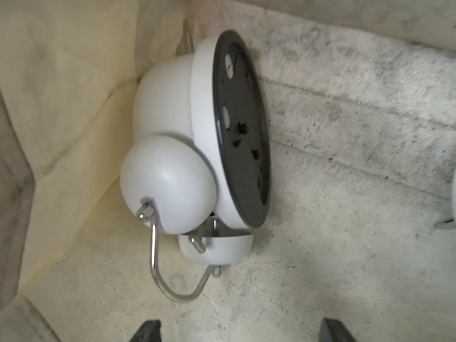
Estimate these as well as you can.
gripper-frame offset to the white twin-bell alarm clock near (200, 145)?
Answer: 0.023 meters left, 0.020 meters up, 0.082 meters forward
